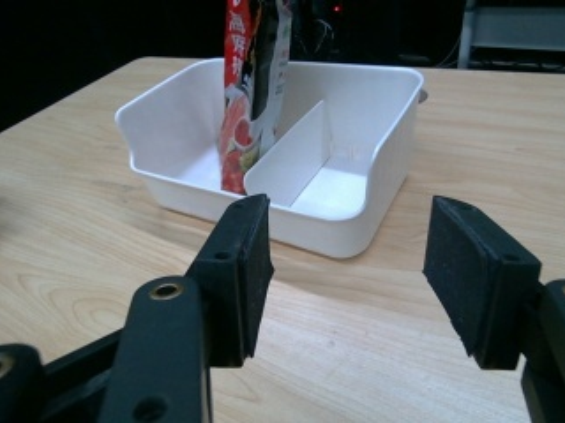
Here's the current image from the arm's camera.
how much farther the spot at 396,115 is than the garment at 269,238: no garment in view
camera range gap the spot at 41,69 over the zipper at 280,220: not visible
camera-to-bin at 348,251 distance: 0.27m
